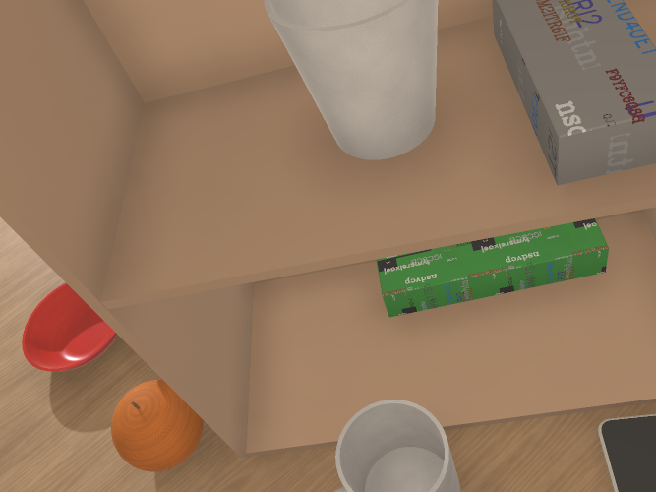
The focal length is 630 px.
What's the distance to the point at (217, 275) from the camera position? Tell me briefly. Answer: Approximately 0.345 metres.
In terms of distance from the camera, does the mug @ (393, 474) exceed the bowl @ (65, 333)? Answer: no
distance from camera to the point at (185, 451)? Tell me briefly. Answer: 0.518 metres from the camera.
Give me the range from the camera to the box @ (491, 267). Answer in a sentence. Answer: The camera is 0.542 metres from the box @ (491, 267).
Could you estimate how far the point at (213, 198) is from the camera? Tell me briefly. Answer: 0.384 metres, roughly.
From the camera, how far is the point at (78, 94)? Tell me briefly. Answer: Roughly 0.376 metres from the viewpoint.
Which is more close to camera, the point at (562, 376) or the point at (123, 347)? Answer in a sentence. Answer: It looks like the point at (562, 376) is nearer.
distance from camera to the point at (289, 19)? Tell me briefly. Answer: Roughly 0.343 metres from the viewpoint.
